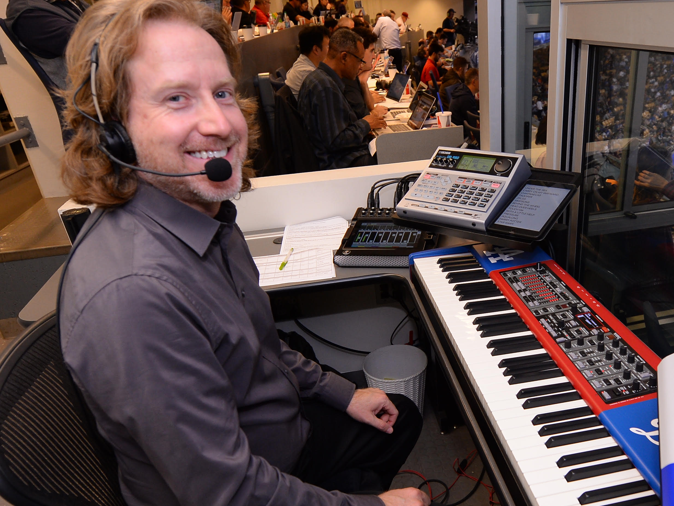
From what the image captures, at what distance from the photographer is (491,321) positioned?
140 centimetres

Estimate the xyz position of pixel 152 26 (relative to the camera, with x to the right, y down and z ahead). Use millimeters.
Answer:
(-320, -407, 1196)

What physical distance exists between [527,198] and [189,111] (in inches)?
37.8

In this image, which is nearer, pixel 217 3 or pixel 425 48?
pixel 217 3

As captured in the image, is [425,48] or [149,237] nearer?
[149,237]

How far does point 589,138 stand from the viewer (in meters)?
1.82

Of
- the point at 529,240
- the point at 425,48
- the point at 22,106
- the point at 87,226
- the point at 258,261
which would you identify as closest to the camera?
the point at 87,226

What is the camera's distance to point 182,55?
46.7 inches

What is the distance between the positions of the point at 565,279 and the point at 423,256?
1.59 feet

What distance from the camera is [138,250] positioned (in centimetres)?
108

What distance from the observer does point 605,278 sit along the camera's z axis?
6.22 ft

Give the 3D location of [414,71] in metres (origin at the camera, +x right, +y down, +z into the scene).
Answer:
(1.28, -2.78, 9.11)

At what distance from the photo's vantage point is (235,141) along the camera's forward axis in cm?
128

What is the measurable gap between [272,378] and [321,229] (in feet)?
4.28

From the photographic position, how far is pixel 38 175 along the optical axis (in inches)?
186

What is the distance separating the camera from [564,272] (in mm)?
1538

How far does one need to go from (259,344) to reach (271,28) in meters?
8.70

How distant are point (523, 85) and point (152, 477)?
2.35 m

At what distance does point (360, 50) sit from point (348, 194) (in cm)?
182

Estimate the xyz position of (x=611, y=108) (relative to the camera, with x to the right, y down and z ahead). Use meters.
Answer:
(0.89, -0.47, 1.75)

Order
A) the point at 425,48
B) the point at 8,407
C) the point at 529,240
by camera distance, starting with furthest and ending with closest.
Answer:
the point at 425,48
the point at 529,240
the point at 8,407

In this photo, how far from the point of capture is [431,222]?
1.80 metres

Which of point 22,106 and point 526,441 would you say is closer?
point 526,441
